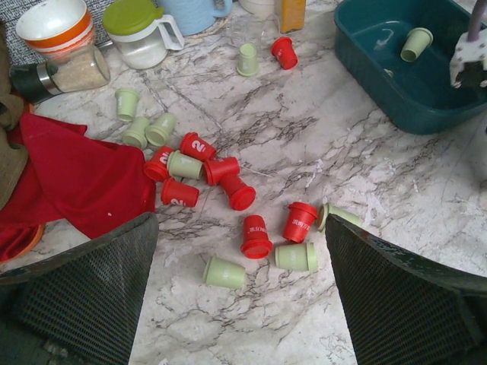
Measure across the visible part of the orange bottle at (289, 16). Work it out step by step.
True size ≈ 4.4 cm
Opposite edges: (278, 16), (304, 16)
Size in pixels = 304 − 278 = 26 px
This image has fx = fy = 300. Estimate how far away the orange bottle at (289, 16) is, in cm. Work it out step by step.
Depth = focal length × true size / size in pixels = 300 × 4.4 / 26 = 50.8 cm
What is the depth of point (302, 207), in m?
0.337
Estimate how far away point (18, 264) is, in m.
0.374
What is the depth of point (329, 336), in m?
0.308
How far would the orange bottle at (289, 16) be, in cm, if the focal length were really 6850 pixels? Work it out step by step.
Depth = focal length × true size / size in pixels = 6850 × 4.4 / 26 = 1159.2 cm
